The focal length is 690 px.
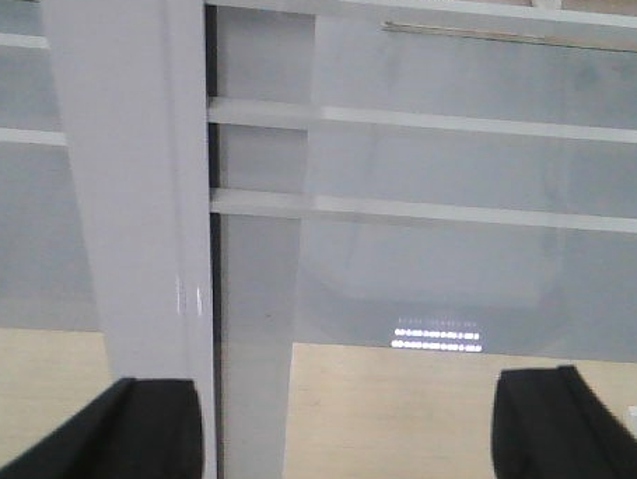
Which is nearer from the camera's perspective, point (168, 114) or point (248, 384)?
point (168, 114)

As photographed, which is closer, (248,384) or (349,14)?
(349,14)

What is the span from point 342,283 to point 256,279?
0.063 m

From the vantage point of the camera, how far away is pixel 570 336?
1.626ft

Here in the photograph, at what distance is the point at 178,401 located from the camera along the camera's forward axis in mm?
106

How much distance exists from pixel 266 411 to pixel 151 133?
270 mm

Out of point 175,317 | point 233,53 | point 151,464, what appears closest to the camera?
point 151,464

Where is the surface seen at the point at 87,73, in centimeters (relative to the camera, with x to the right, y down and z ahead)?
(-12.3, -8.9, 37.7)

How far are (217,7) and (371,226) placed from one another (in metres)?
0.177

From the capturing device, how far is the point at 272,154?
399 mm

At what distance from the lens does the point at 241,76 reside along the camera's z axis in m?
0.364

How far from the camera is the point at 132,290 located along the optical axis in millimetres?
474

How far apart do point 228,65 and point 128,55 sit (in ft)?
0.192

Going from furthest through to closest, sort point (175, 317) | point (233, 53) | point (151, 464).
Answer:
1. point (175, 317)
2. point (233, 53)
3. point (151, 464)

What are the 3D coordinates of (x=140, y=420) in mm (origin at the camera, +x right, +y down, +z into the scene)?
(-25, 26, 101)

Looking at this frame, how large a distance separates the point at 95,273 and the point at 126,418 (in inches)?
14.93

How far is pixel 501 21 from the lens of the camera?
1.266ft

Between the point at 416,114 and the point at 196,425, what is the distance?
0.317m

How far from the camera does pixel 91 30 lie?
361 mm

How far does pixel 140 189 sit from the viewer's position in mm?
426

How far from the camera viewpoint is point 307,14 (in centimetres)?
37.4

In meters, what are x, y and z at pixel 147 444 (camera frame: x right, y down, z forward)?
(-0.023, 0.028, 0.096)

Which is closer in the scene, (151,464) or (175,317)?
(151,464)
